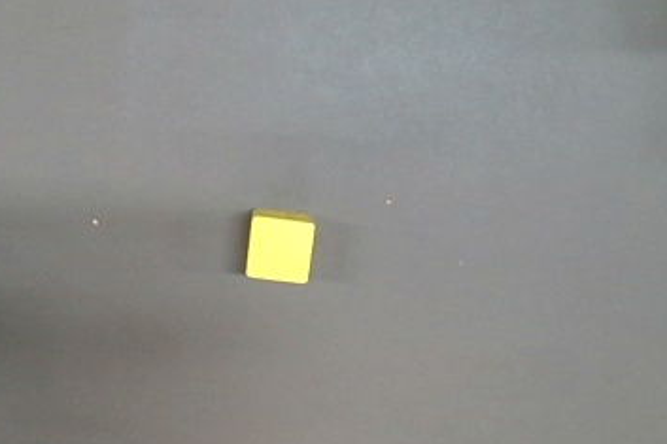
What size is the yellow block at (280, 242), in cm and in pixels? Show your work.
Actual size ≈ 5.3 cm
Opposite edges: (277, 279), (284, 212)
Size in the image = √((284 − 277)² + (279 − 212)²) = 67 px
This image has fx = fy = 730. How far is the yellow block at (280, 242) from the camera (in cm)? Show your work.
Distance = focal length × actual size ÷ size in the image = 730 × 5.3 ÷ 67 = 57.7 cm
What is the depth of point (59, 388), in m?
0.649
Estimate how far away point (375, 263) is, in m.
0.617
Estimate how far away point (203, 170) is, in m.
0.603
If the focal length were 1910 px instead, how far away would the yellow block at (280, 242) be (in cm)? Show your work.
Distance = focal length × actual size ÷ size in the image = 1910 × 5.3 ÷ 67 = 151.1 cm
